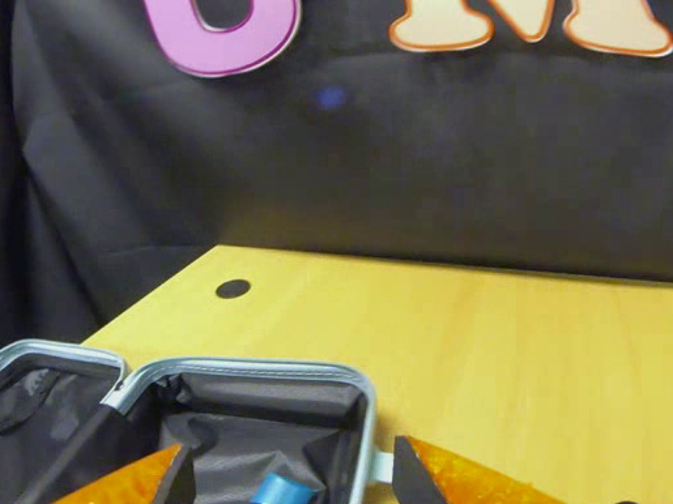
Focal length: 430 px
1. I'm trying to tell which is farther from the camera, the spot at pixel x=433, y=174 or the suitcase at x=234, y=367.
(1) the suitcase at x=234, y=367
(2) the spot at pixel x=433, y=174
(2) the spot at pixel x=433, y=174
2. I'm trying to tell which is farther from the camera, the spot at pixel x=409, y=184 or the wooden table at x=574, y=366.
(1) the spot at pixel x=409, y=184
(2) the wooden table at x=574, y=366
(1) the spot at pixel x=409, y=184
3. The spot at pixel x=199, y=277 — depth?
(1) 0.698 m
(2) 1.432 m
(1) 0.698 m
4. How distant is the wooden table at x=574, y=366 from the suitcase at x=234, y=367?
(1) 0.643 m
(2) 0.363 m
(2) 0.363 m
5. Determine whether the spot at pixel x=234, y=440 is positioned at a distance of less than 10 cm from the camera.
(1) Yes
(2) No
(2) No
